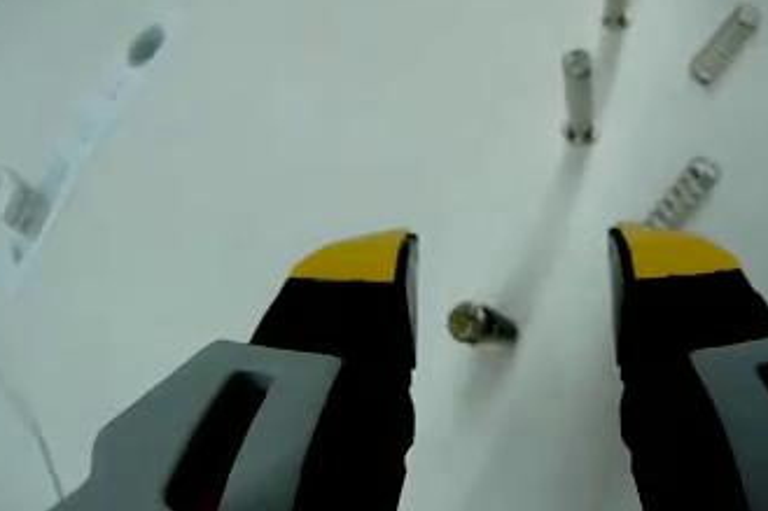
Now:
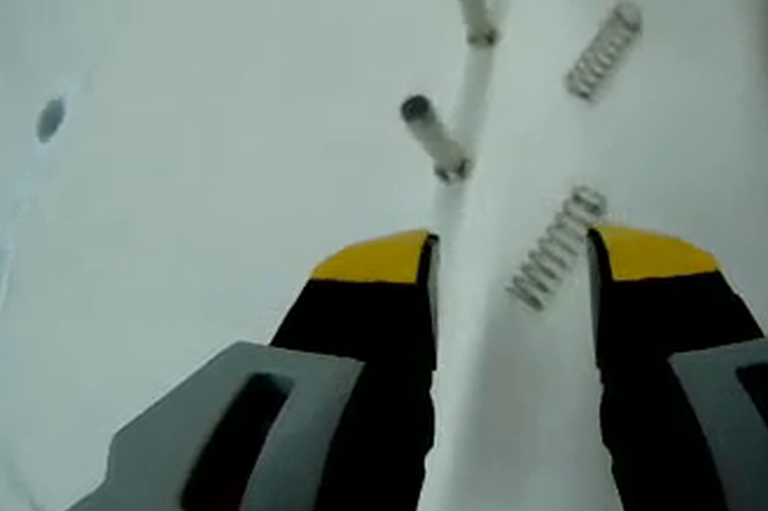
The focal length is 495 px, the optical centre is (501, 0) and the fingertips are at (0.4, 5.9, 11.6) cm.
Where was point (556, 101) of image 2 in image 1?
[679, 84]
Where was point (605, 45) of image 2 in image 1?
[725, 40]
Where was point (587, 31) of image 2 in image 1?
[709, 25]
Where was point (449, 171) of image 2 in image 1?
[577, 134]
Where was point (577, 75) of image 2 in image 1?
[700, 63]
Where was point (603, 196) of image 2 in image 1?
[718, 169]
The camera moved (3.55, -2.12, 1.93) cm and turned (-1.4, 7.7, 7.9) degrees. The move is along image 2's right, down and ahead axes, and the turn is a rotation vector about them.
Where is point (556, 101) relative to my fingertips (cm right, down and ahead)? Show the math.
In image 1: (679, 84)
Lens distortion: too large to triangulate
Depth by eye ≈ 22.6 cm
Right of the camera = (x - centre x) * depth / focal length = (556 - 501) * 22.6 / 495 = 2.5 cm
Down from the camera = (y - centre y) * depth / focal length = (101 - 0) * 22.6 / 495 = 4.6 cm
From the fingertips = (right, down, depth) - fingertips = (2.5, 4.6, 22.6) - (0.4, 5.9, 11.6) = (2.1, -1.3, 11.0) cm
Between the fingers? no
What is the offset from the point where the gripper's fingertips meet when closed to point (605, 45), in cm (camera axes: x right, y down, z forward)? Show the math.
In image 1: (725, 40)
Lens distortion: too large to triangulate
Depth by eye ≈ 23.4 cm
Right of the camera = (x - centre x) * depth / focal length = (605 - 501) * 23.4 / 495 = 4.9 cm
Down from the camera = (y - centre y) * depth / focal length = (45 - 0) * 23.4 / 495 = 2.1 cm
From the fingertips = (right, down, depth) - fingertips = (4.9, 2.1, 23.4) - (0.4, 5.9, 11.6) = (4.5, -3.8, 11.8) cm
Between the fingers? no
